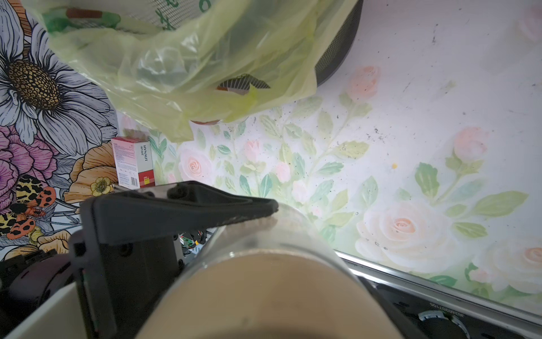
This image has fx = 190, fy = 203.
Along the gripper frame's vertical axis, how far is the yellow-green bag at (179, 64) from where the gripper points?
Move the gripper 0.092 meters up.
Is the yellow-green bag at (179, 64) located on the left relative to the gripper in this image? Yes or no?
Yes
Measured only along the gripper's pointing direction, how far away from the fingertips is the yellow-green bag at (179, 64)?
About 0.032 meters, forward only.
